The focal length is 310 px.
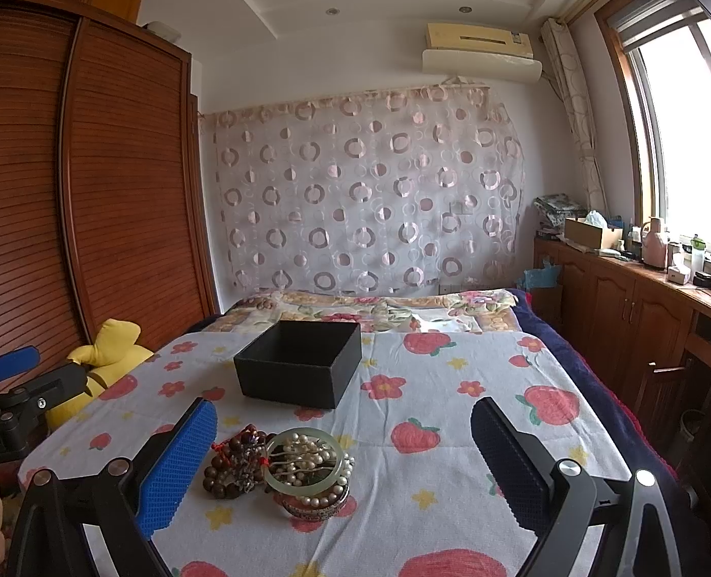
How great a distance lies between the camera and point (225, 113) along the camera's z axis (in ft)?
6.744

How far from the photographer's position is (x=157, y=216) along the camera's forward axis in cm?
108.0

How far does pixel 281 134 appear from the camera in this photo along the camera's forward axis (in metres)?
2.079

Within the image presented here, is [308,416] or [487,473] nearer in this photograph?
[487,473]

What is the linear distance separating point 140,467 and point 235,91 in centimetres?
269.7

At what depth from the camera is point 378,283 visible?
2307 millimetres

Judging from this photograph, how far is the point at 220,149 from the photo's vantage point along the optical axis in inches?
84.06

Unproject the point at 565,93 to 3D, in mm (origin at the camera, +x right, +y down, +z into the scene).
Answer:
(1482, -1406, 1514)

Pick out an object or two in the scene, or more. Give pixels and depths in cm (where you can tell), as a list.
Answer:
- strawberry-print cloth (448, 531): 17.2 cm
- pale green bangle (304, 462)

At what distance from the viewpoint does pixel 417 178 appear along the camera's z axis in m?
2.072

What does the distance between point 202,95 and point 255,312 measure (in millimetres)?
2020

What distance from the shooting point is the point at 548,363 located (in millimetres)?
379

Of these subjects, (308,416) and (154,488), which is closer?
(154,488)

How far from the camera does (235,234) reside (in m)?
2.308

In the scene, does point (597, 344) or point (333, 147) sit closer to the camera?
point (597, 344)

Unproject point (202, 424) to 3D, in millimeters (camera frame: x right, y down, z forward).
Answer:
(-53, 46, 92)

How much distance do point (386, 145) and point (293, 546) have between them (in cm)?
222.8

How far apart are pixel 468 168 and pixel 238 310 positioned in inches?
68.88
